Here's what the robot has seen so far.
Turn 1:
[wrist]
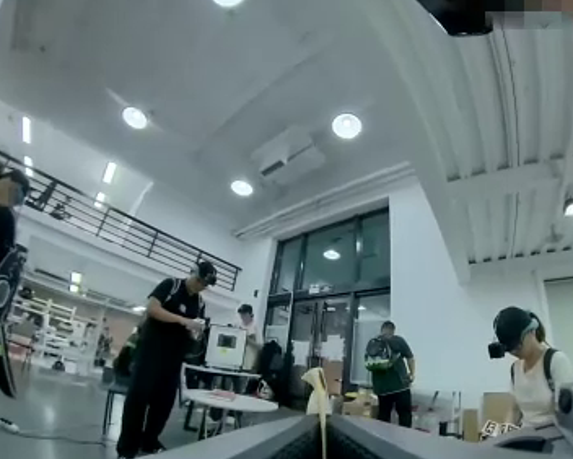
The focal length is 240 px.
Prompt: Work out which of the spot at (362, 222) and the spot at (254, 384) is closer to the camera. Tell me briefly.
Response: The spot at (254, 384) sits closer.

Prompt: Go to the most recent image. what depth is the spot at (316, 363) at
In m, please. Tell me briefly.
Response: Roughly 4.35 m from the viewpoint.

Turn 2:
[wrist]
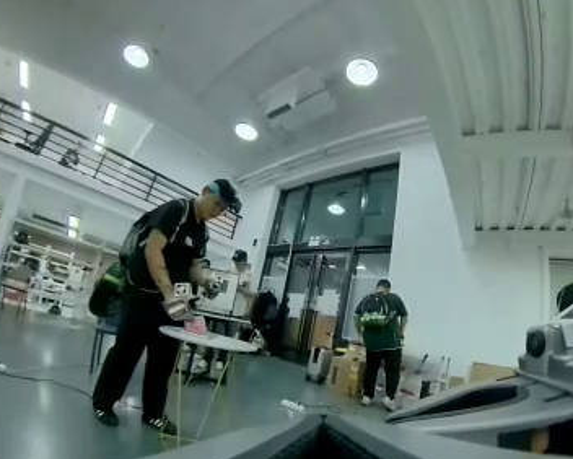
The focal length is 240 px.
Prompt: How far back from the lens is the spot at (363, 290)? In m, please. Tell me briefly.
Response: 4.28 m, roughly.

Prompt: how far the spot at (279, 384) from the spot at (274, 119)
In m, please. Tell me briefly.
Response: My estimate is 5.13 m.

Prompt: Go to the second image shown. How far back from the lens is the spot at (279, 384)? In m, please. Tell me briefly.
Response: It's 2.62 m away.

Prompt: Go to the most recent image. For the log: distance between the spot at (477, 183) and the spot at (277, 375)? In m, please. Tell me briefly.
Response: About 3.62 m apart.

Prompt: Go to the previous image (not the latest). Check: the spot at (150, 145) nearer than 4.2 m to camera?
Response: no

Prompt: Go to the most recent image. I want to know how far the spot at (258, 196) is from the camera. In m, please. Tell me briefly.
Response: Roughly 7.04 m.

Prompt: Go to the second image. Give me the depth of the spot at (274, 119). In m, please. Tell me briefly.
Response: 5.42 m from the camera.

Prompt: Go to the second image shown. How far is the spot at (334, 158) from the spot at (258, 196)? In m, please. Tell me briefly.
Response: They're about 2.45 m apart.

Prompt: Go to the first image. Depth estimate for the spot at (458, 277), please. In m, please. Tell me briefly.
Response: Roughly 3.06 m.

